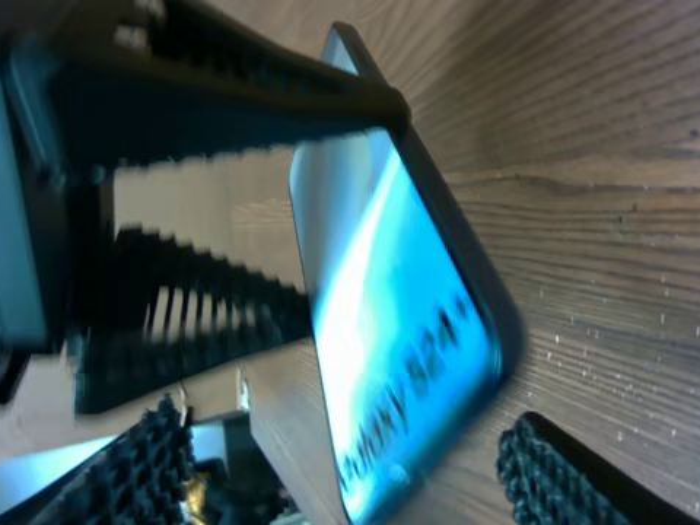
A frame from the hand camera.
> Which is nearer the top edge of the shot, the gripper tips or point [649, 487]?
the gripper tips
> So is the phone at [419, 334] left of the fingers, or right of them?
right
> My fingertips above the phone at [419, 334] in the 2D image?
no
